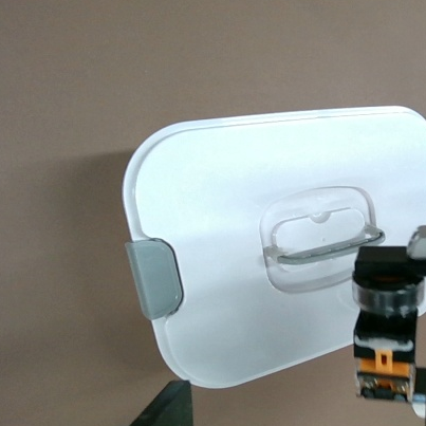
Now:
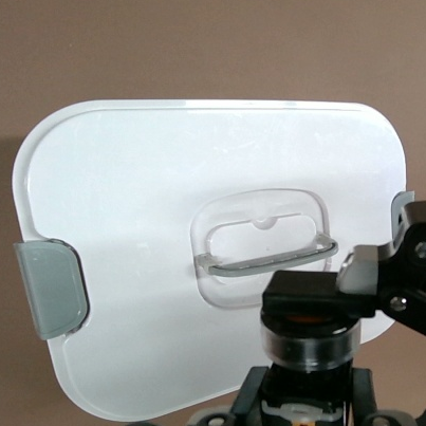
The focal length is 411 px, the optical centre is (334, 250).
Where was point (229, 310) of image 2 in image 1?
[293, 293]
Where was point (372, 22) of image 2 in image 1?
[404, 24]
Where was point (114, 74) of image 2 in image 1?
[182, 93]
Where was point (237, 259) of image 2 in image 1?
[299, 249]
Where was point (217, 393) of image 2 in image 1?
[287, 364]
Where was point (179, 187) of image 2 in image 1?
[249, 190]
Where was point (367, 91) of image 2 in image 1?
[402, 89]
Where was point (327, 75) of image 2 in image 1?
[364, 78]
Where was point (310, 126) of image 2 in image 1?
[356, 130]
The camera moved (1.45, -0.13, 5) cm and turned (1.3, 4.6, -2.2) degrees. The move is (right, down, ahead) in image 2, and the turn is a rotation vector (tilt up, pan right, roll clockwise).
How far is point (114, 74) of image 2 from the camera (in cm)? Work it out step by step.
Match in image 1: (182, 93)
Lens distortion: small
Without the rotation = (182, 93) rotated by (-1.3, -4.6, 2.2) degrees = (151, 92)
Disparity in x = 151 − 114 = 37 px
Pixels from centre = 151 − 334 = -183 px
Depth = (focal length × move right − pixels from centre × move ahead) / disparity = (411 × 1.45 − (-183) × 5) / 37 = (595.95 − (-915)) / 37 = 1510.95 / 37 = 40.8 cm
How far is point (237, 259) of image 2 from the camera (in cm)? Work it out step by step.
Match in image 1: (299, 249)
Lens distortion: small
Without the rotation = (299, 249) rotated by (-1.3, -4.6, 2.2) degrees = (265, 256)
Disparity in x = 265 − 237 = 28 px
Pixels from centre = 265 − 334 = -69 px
Depth = (focal length × move right − pixels from centre × move ahead) / disparity = (411 × 1.45 − (-69) × 5) / 28 = (595.95 − (-345)) / 28 = 940.95 / 28 = 33.6 cm
